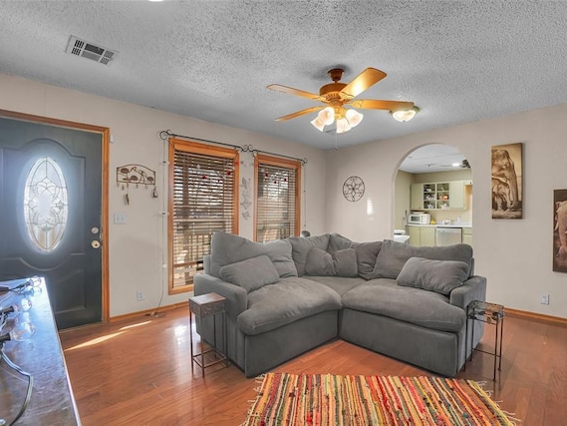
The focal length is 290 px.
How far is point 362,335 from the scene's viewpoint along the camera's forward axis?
109 inches

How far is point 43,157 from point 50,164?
86 mm

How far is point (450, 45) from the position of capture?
2.22 meters

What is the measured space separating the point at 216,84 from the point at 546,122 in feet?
13.0

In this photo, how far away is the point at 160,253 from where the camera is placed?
388 cm

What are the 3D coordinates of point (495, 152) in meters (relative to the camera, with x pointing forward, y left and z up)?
(3.87, -2.89, 0.82)

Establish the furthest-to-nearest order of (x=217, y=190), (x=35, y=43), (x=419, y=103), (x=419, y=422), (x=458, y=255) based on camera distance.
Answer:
(x=217, y=190) > (x=419, y=103) > (x=458, y=255) > (x=35, y=43) > (x=419, y=422)

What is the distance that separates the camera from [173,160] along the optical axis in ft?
13.1

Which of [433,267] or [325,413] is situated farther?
[433,267]

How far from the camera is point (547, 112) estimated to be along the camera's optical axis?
3.49m

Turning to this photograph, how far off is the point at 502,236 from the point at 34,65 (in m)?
5.56

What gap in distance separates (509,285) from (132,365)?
4.47 metres

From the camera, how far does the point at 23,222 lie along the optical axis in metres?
3.00

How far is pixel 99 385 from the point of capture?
7.27 ft

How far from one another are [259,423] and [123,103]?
143 inches

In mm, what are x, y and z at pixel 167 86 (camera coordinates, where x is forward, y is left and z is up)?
(3088, 1202, 1321)

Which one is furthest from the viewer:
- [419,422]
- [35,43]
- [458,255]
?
[458,255]

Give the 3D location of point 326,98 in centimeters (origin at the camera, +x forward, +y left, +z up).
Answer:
(251, -37, 99)

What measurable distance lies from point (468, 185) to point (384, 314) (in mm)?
6354

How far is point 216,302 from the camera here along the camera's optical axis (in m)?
2.39

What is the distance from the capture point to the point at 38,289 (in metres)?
1.88

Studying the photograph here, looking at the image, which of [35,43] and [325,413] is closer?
[325,413]

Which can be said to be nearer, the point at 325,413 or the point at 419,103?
the point at 325,413
